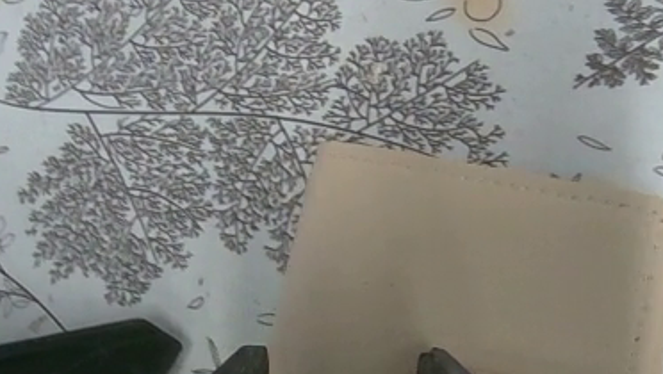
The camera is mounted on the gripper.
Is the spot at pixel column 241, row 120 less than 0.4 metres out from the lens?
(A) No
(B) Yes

B

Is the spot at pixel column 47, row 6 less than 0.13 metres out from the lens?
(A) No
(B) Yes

A

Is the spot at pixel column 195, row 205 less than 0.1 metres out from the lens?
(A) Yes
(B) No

B

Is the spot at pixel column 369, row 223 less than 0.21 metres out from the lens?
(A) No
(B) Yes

B

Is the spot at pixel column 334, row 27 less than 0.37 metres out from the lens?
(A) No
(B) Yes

B

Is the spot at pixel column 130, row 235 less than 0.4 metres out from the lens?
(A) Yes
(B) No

A

